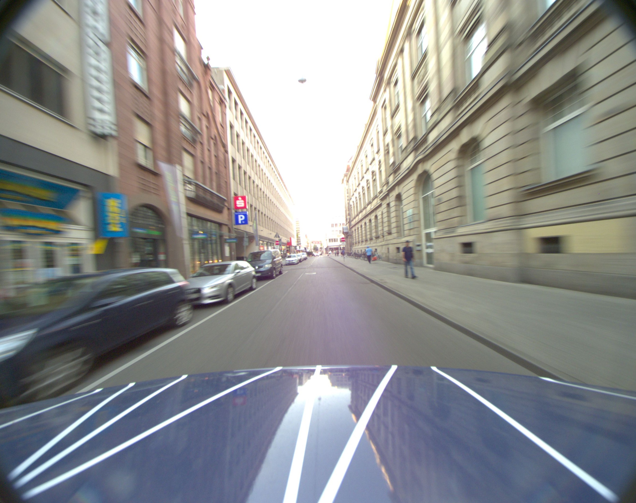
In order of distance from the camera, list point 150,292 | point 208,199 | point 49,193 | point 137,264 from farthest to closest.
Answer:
1. point 208,199
2. point 137,264
3. point 49,193
4. point 150,292

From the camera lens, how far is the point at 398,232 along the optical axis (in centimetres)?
1877

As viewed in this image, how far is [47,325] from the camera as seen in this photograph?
281 cm

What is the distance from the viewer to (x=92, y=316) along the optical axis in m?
3.19

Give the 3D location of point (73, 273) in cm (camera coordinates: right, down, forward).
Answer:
(-814, 64, 740)

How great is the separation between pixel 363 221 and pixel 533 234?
30587 mm

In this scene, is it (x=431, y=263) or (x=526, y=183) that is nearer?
(x=526, y=183)

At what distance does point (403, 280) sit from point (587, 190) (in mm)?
6345

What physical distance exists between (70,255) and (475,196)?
51.9 feet

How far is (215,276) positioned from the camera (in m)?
9.28

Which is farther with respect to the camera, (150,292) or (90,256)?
(90,256)

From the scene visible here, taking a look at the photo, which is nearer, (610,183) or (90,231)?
(610,183)

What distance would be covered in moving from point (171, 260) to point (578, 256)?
15652 millimetres

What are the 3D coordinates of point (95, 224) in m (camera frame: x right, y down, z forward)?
(-7.90, -1.04, 7.90)

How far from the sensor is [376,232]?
1158 inches

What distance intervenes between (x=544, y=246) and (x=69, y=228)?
15.0 meters

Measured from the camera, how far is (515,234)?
7107 mm

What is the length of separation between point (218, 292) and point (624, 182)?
10490 millimetres

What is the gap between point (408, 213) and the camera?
15.9m

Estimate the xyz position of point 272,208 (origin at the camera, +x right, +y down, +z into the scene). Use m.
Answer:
(-8.22, -8.01, 39.40)

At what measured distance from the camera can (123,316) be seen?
370 cm

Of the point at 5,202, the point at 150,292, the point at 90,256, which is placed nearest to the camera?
the point at 150,292

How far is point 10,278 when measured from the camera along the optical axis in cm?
646
